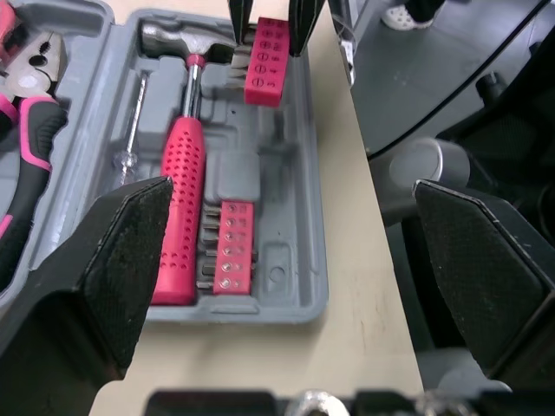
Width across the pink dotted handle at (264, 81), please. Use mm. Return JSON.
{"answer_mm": 17}
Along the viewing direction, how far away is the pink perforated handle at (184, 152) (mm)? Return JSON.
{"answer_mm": 181}
